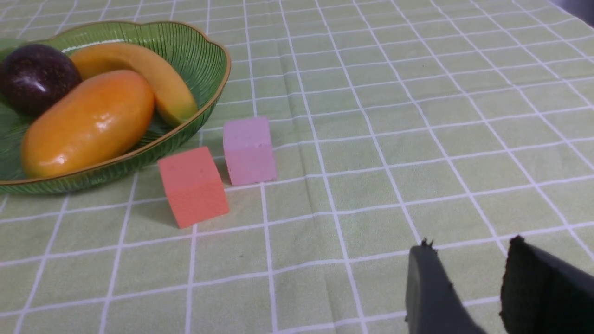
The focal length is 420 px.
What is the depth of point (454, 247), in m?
0.263
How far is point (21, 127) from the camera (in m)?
0.373
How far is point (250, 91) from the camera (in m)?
0.412
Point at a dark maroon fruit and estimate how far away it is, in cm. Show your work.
Location: (40, 75)
Edge pixels: (5, 100), (63, 53)
Apparent size = √((63 − 5)² + (100 − 53)²) = 75 px
Actual size ≈ 6.0 cm
Depth = focal length × actual size ÷ apparent size = 420 × 6.0 ÷ 75 = 33.6 cm
